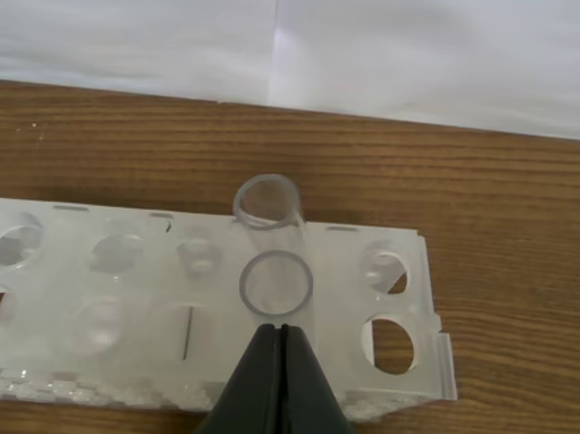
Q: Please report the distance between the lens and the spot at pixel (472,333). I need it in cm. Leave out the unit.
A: 22.8
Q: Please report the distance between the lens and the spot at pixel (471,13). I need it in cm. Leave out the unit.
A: 23.1
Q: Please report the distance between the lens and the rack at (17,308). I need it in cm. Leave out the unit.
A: 12.8
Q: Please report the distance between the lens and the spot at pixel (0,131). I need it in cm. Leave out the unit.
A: 26.5
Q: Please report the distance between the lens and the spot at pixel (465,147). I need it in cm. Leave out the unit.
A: 29.2
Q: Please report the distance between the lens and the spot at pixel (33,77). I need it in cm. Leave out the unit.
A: 28.3
